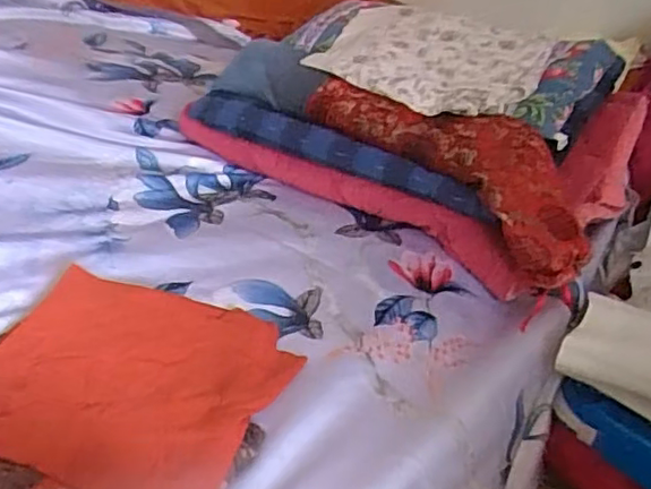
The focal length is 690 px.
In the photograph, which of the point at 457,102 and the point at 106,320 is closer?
the point at 106,320

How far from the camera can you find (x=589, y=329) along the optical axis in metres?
0.674

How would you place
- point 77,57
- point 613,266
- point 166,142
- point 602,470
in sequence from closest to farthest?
point 602,470 → point 613,266 → point 166,142 → point 77,57

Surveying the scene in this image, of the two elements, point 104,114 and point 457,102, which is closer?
point 457,102

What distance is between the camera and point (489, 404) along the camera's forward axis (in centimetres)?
65.4

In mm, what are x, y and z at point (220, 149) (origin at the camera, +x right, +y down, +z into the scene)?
(-144, -130, 946)

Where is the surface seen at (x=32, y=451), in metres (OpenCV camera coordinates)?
(-0.237, 0.167, 0.558)

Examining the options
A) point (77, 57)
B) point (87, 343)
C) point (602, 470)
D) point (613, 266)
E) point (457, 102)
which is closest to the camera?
point (87, 343)

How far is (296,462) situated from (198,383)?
0.364 feet

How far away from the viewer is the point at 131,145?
99.3 cm

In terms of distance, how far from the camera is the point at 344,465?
57.6 cm

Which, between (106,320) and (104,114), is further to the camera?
(104,114)

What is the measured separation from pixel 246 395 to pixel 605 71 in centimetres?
59.4

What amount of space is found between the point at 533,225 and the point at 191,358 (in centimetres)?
35.9

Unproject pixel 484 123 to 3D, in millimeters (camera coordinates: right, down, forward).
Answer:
(175, -133, 771)

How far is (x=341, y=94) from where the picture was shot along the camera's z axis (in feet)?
2.791

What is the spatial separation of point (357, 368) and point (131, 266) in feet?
0.933

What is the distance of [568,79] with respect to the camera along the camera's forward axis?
819mm

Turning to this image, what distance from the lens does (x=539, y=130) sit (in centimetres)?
77.5

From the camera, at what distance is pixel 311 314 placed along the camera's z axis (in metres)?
0.709

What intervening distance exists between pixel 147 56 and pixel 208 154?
1.205 feet

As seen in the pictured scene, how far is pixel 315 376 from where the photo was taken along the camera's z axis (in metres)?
0.644

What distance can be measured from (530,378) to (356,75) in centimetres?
41.4
